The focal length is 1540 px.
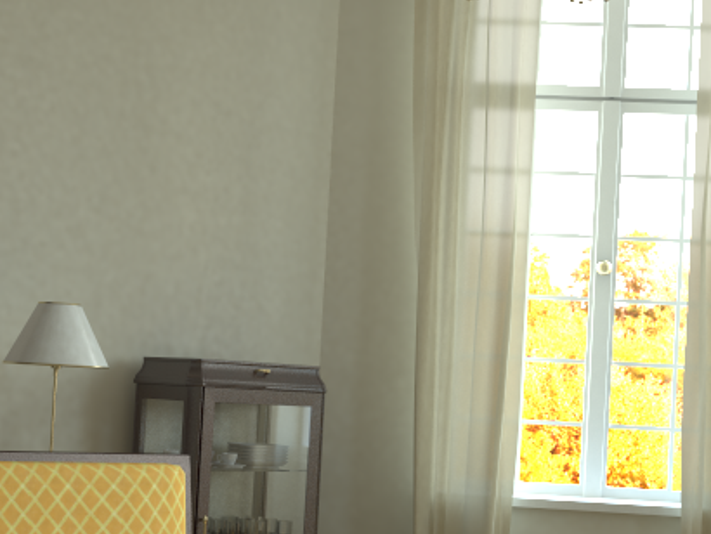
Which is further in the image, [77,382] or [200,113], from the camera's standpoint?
[200,113]

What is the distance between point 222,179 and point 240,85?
1.37ft

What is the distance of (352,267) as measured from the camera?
6914 mm

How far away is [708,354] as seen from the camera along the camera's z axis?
260 inches

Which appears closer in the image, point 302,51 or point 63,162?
point 63,162

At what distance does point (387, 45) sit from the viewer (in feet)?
22.9

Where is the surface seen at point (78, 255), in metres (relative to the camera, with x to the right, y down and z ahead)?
(-1.10, -0.04, 6.18)

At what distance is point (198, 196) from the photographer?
653 centimetres

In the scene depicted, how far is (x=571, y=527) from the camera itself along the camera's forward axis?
6.70 metres

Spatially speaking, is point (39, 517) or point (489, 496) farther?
point (489, 496)

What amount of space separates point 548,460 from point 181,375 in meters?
1.98

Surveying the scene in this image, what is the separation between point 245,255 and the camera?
6667 mm

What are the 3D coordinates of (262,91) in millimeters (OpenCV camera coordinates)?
(-402, -762, 6750)

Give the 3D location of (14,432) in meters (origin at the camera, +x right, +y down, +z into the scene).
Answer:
(-1.32, 0.64, 5.98)

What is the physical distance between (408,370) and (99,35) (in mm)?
1964

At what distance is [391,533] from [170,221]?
66.7 inches

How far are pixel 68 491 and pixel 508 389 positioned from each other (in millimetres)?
2966

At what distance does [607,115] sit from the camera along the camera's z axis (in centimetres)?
712

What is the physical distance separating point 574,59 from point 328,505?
2.35 metres

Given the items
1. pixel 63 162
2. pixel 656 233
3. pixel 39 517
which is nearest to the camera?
pixel 39 517

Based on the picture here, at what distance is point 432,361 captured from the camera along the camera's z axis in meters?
6.67

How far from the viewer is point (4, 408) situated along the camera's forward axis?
5956mm

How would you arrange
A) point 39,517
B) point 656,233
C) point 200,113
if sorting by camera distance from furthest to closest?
1. point 656,233
2. point 200,113
3. point 39,517
